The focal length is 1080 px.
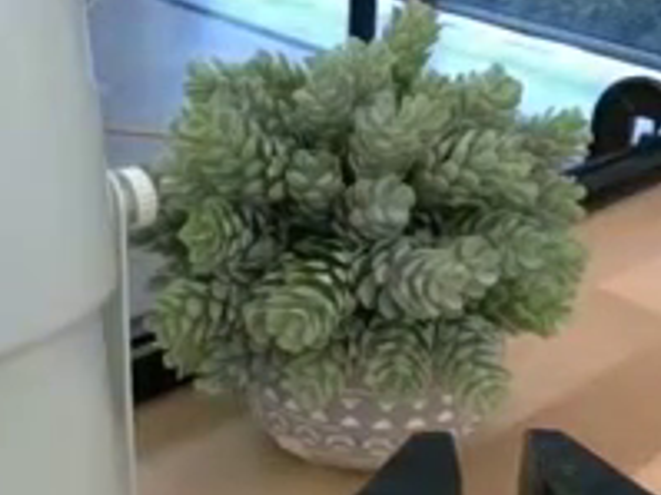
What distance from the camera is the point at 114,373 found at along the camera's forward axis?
275 mm

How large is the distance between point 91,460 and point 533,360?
0.223 meters

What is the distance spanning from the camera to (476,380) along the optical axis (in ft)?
1.005

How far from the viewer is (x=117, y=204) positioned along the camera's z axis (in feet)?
0.925

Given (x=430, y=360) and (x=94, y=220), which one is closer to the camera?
(x=94, y=220)

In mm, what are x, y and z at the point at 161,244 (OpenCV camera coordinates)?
(-50, -1, 326)

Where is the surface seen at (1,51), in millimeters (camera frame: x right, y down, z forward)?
(-63, -38, 214)

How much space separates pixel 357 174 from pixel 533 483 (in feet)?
0.711

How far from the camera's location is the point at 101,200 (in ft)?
0.833

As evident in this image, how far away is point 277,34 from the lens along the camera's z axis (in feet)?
12.321

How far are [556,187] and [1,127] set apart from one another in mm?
189

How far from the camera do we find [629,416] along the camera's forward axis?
0.405 meters

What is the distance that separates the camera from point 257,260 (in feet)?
1.018

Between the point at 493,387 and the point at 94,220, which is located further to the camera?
the point at 493,387

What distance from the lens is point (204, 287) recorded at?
31.2 centimetres

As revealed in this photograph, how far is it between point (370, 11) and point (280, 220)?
113.52 inches

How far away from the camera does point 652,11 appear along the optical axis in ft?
11.414

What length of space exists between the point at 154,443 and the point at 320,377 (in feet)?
0.321

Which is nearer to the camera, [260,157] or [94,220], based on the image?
[94,220]

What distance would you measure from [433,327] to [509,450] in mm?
94

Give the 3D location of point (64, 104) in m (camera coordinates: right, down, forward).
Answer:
(-0.056, -0.030, 0.233)
